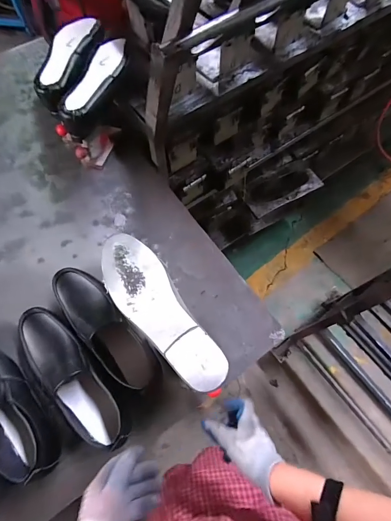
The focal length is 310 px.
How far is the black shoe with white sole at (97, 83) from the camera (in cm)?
72.7
